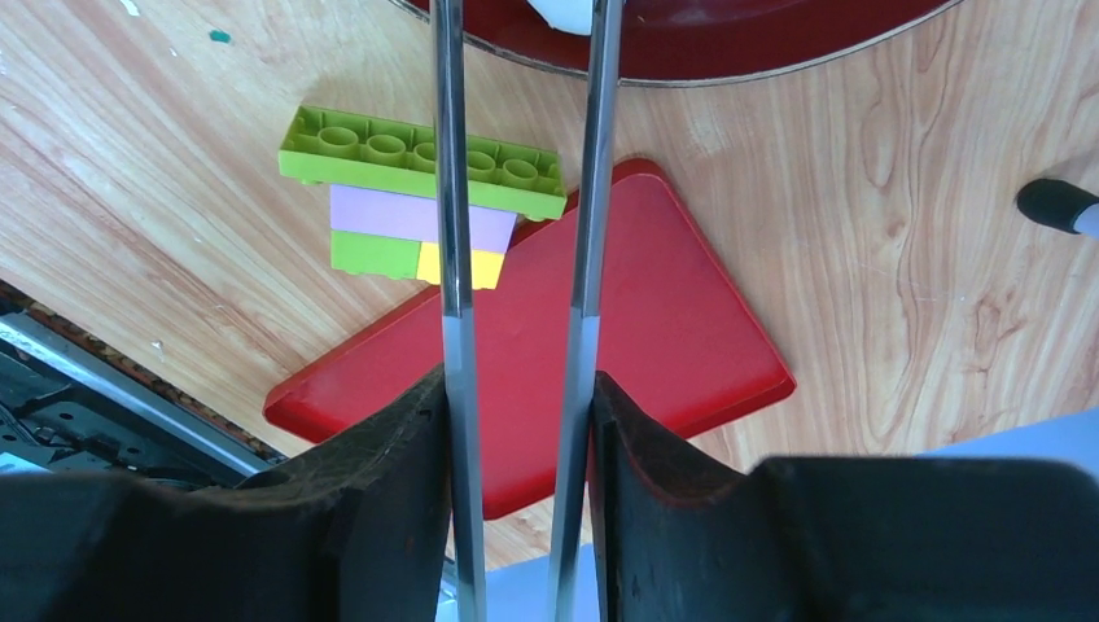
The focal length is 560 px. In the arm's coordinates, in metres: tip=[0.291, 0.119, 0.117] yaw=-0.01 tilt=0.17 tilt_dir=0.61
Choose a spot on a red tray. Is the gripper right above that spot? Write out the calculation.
Red tray: at (688, 355)
Going straight down, the gripper lands at: (501, 217)
Gap right in the image ~ 0.100 m
Gap up in the image ~ -0.128 m
Image right, in the arm's axes = (cos(yaw), sin(yaw)) = (cos(-0.01), sin(-0.01)) = (1.000, -0.010)
Image up, in the arm's axes = (-sin(yaw), cos(yaw)) = (0.010, 1.000)
Move = gap right * image right + gap up * image up = 0.100 * (1.000, -0.010) + (-0.128) * (0.010, 1.000) = (0.099, -0.129) m
New position = tip + move = (0.291, 0.119) + (0.099, -0.129) = (0.390, -0.010) m
Distance to move = sqrt(0.099**2 + (-0.129)**2) = 0.163 m
Lined up (within 0.02 m)? 0.163 >= 0.02, so no
